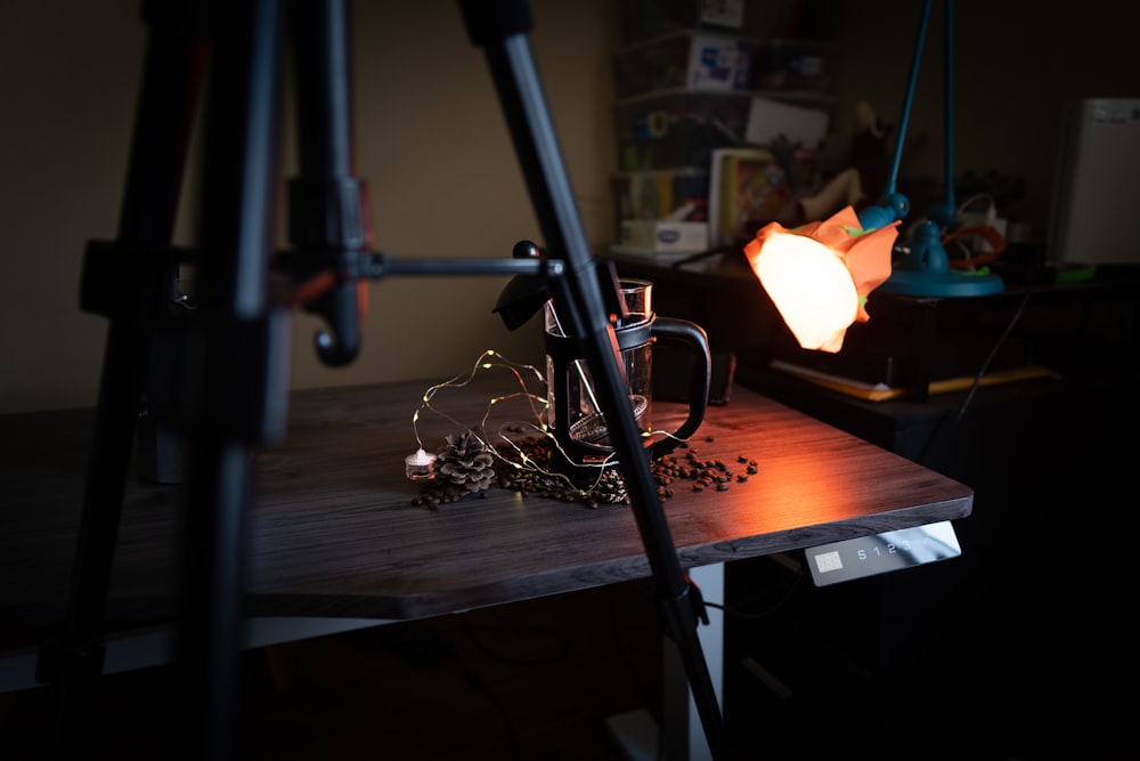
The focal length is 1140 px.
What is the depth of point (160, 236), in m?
0.97
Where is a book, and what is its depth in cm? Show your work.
Position in the image: (744, 193)
Endpoints: (722, 244), (763, 148)
Size in pixels = sqrt((763 - 722)**2 + (244 - 148)**2) = 104 px
Physical size ~ 20.9 cm
Distance from the camera = focal length * physical size / size in pixels = 1140 * 20.9 / 104 = 229.1 cm
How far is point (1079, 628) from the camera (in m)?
1.76
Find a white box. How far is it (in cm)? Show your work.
Position in the image: (665, 235)
Endpoints: (621, 233), (708, 237)
Size in pixels = sqrt((708 - 621)**2 + (237 - 233)**2) = 87 px
Physical size ~ 17.6 cm
Distance from the camera = focal length * physical size / size in pixels = 1140 * 17.6 / 87 = 230.6 cm
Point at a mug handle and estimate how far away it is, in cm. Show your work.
Position in the image: (694, 379)
Endpoints: (676, 447), (689, 322)
Size in pixels = sqrt((689 - 676)**2 + (447 - 322)**2) = 126 px
Physical size ~ 13.6 cm
Distance from the camera = focal length * physical size / size in pixels = 1140 * 13.6 / 126 = 123.0 cm
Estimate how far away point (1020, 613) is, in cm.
170.8
